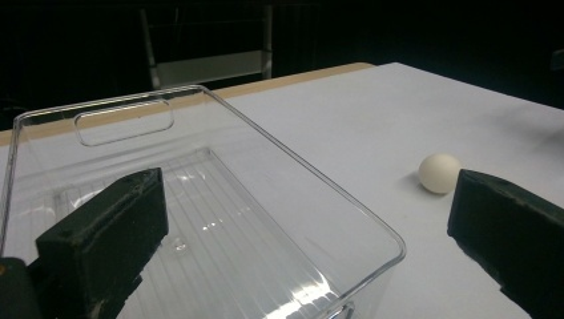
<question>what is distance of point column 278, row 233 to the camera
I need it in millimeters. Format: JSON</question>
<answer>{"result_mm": 246}</answer>
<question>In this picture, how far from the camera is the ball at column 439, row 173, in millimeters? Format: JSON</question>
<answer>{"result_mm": 276}</answer>
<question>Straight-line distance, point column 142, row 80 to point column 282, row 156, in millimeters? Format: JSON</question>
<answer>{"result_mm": 1529}</answer>
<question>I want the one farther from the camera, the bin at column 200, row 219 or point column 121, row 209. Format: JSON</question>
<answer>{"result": "bin at column 200, row 219"}</answer>
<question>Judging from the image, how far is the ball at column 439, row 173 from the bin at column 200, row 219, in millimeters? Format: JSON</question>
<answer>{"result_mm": 228}</answer>
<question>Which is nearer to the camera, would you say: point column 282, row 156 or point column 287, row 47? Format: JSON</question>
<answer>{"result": "point column 282, row 156"}</answer>
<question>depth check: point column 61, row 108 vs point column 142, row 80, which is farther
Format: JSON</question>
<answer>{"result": "point column 142, row 80"}</answer>
